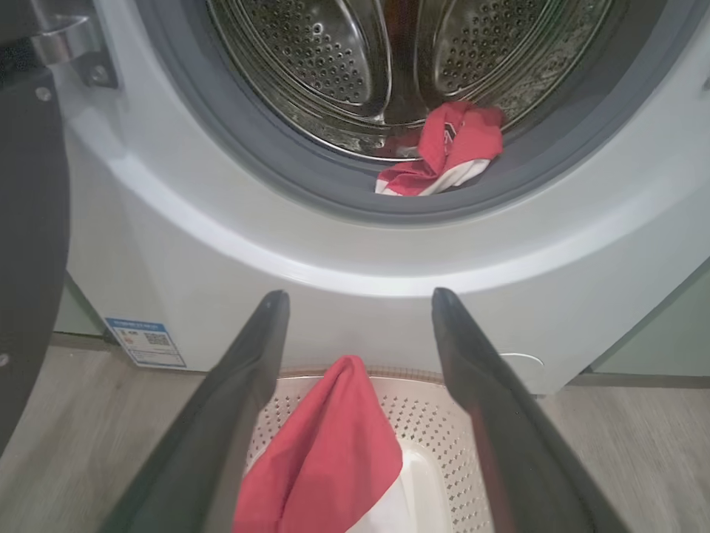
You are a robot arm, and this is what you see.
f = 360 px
- Tell me the distance from the camera to the spot at 642,67. Measure in mm. Reply in plain English.
- By my estimate, the spot at 642,67 is 229 mm from the camera.
- For this image, is the camera closer to the spot at 194,204 or not, when compared with the spot at 663,307? Write 1 for yes and 0 for no.
- 1
- Which has more distance from the camera: the spot at 109,38 or the spot at 684,429? Reply in plain English.
- Given the spot at 684,429 and the spot at 109,38, the farther one from the lens is the spot at 684,429.
